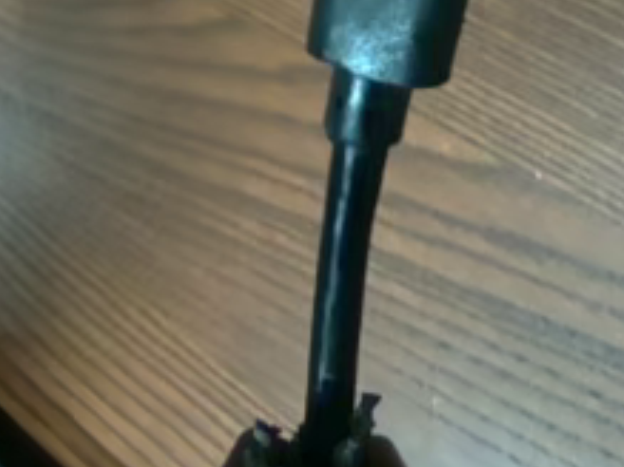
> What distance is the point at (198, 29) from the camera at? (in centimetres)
Roughly 35.5 centimetres.
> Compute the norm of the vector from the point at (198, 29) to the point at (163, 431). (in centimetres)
Roughly 15.9 centimetres.
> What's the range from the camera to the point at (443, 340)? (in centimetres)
Roughly 31.1 centimetres.
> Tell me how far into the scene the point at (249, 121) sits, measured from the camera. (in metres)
Roughly 0.345 metres.
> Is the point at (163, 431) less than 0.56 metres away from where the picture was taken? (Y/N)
Y.
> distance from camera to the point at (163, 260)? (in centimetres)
Roughly 37.1 centimetres.
